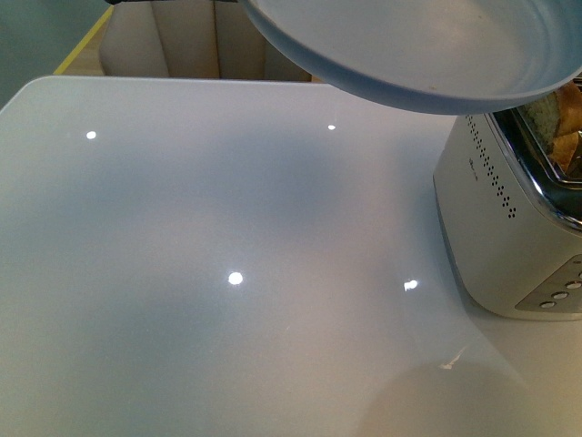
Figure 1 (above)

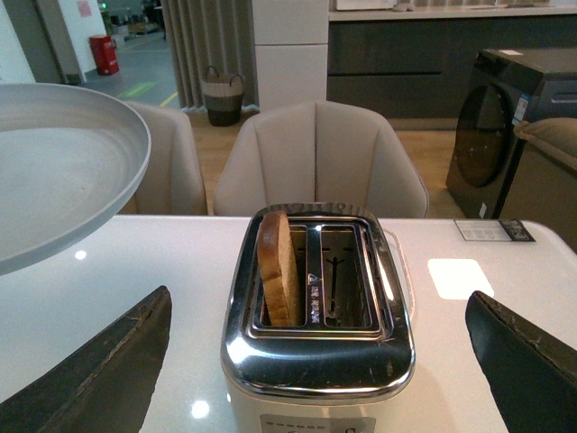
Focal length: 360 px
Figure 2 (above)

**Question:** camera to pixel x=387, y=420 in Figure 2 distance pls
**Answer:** 27.0 centimetres

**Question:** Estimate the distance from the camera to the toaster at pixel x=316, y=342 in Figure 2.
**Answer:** 27.8 centimetres

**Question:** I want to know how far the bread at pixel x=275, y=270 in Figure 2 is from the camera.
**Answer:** 31.0 centimetres

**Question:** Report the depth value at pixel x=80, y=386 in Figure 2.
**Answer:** 6.4 centimetres

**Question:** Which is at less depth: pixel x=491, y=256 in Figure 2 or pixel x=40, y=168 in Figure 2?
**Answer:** pixel x=40, y=168 in Figure 2

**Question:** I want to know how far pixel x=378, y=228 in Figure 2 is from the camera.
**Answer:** 40.9 centimetres

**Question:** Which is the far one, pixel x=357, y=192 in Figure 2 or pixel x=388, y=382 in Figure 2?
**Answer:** pixel x=357, y=192 in Figure 2

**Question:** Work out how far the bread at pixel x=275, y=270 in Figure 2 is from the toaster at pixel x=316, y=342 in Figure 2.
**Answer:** 6.9 centimetres

